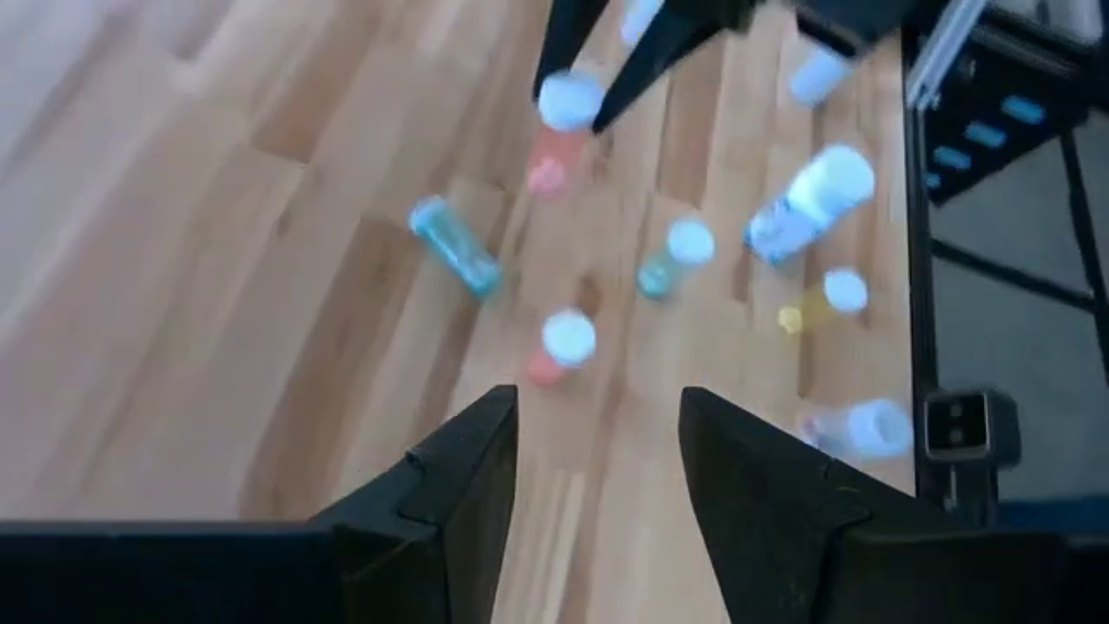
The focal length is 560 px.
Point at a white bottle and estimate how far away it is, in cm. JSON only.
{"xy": [829, 189], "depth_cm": 35.3}
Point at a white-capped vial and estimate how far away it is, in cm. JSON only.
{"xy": [687, 252], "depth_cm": 32.9}
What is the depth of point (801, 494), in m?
0.07
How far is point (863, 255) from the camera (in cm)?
44.6
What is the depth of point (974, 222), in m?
1.80
